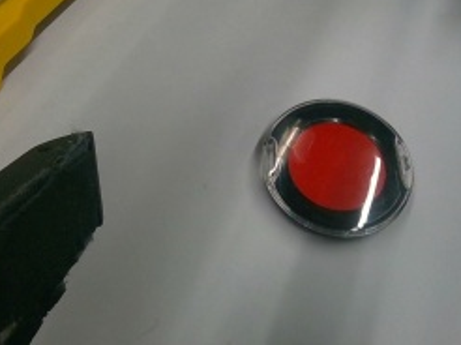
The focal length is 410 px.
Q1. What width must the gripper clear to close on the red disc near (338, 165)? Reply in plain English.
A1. A gripper closing on the red disc near (338, 165) needs an opening of about 3.8 centimetres.

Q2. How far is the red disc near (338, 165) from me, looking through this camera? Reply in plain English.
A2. The red disc near (338, 165) is at a depth of 16.7 centimetres.

